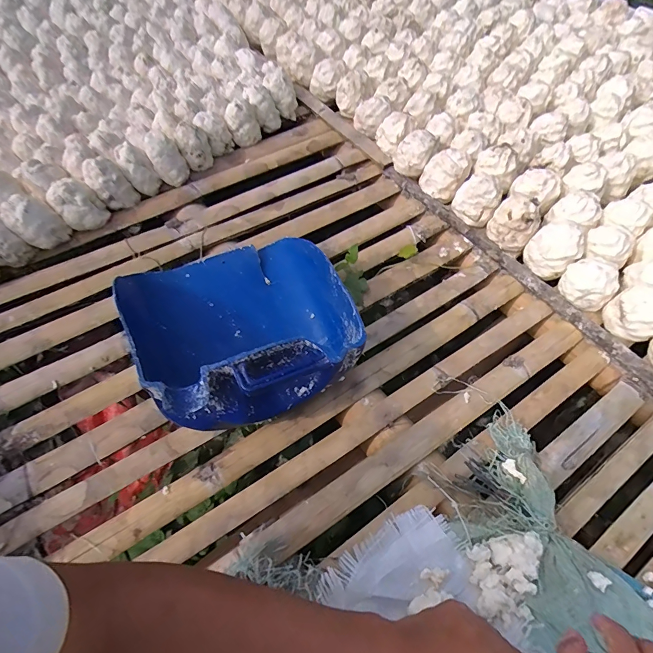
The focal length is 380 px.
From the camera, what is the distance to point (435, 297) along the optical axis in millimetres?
684

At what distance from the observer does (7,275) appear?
63.0 cm

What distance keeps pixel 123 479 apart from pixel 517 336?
0.637 metres

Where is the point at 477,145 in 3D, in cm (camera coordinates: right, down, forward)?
(31.0, -37.0, 78.1)

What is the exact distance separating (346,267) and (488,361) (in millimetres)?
294

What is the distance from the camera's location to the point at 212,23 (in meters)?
1.039

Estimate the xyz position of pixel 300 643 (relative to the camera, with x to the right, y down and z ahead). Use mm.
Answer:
(-21, 250, 301)

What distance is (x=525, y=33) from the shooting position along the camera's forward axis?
0.993 meters

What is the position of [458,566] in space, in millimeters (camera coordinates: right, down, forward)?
(159, 290, 461)

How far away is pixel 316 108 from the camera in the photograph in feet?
3.116

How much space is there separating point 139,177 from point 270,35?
1.942ft

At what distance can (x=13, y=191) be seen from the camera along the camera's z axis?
0.641m

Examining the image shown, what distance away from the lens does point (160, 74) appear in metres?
0.875

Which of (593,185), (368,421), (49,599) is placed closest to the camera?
(49,599)

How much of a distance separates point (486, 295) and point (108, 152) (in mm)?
741

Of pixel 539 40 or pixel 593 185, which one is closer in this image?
pixel 593 185

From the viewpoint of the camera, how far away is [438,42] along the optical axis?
3.176ft

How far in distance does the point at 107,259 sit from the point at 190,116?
36.7cm

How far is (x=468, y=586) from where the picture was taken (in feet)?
1.497

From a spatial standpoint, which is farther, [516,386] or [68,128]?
[68,128]

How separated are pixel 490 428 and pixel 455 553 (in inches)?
7.07

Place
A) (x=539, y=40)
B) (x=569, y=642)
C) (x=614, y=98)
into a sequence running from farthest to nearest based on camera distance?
(x=539, y=40)
(x=614, y=98)
(x=569, y=642)

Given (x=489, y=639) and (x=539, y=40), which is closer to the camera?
(x=489, y=639)
